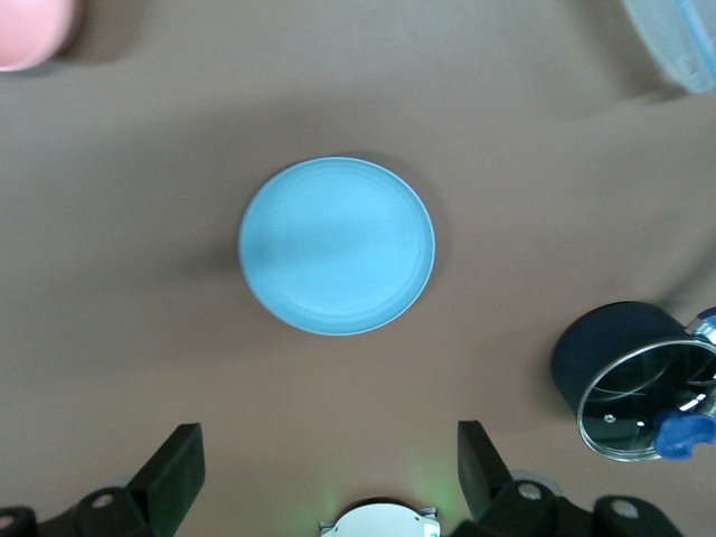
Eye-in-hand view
1. Could you check if point (266,326) is closer to the camera than 33 inches? (Y/N)
Y
2. Guess how far point (66,351) is from the lens. Report lengths in inches. Just the number.
20.5
3. For this image, is the camera closer to point (657,403) or not, when compared with point (140,141)? (Y/N)
N
4. How far apart are point (657,403) and point (66,351) in real space, point to point in inches? Just the number.
28.2
